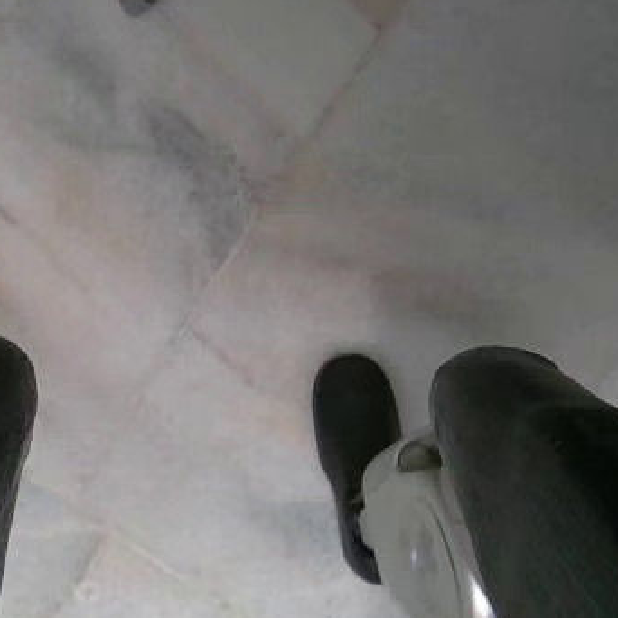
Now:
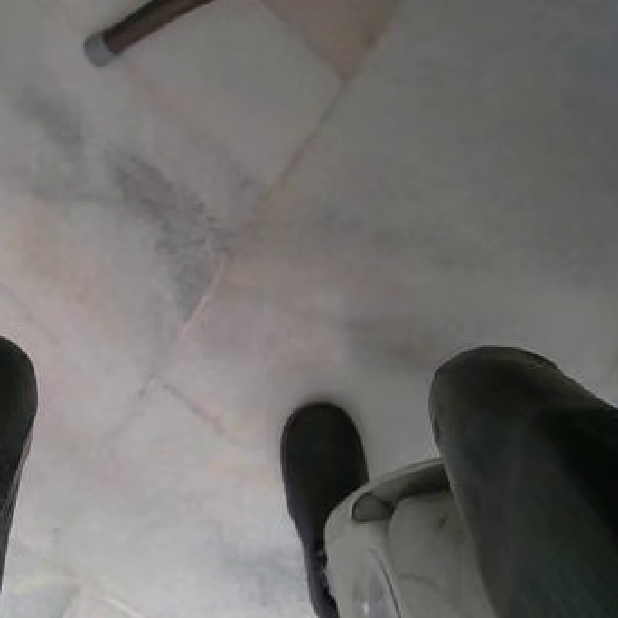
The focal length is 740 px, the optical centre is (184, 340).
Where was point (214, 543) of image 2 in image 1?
[240, 493]
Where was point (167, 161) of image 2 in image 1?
[199, 111]
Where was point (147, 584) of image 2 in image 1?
[173, 533]
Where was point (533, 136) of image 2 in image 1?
[572, 87]
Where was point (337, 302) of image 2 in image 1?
[368, 254]
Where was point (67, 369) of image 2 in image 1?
[97, 318]
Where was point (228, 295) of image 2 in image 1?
[259, 246]
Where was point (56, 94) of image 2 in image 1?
[91, 44]
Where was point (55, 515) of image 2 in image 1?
[83, 463]
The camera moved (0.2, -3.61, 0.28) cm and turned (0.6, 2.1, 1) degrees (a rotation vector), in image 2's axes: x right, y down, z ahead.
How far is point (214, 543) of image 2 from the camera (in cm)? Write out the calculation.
Same point in image 1: (240, 493)
Lens distortion: small
Corrected for the turn = (240, 493) rotated by (-0.6, -2.1, -1) degrees = (216, 500)
Parallax in y = 500 - 543 = -43 px
Pixels from centre = 500 - 340 = 160 px
Depth = (focal length × move down - pixels from centre × move ahead) / parallax = (740 × (-3.61) - 160 × 0.28) / (-43) = (-2671.4 - 44.8) / (-43) = -2716.2 / (-43) = 63.2 cm
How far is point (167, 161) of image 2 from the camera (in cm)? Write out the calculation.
Same point in image 1: (199, 111)
Lens distortion: small
Corrected for the turn = (199, 111) rotated by (-0.6, -2.1, -1) degrees = (168, 119)
Parallax in y = 119 - 161 = -42 px
Pixels from centre = 119 - 340 = -221 px
Depth = (focal length × move down - pixels from centre × move ahead) / parallax = (740 × (-3.61) - (-221) × 0.28) / (-42) = (-2671.4 - (-61.88)) / (-42) = -2609.52 / (-42) = 62.1 cm
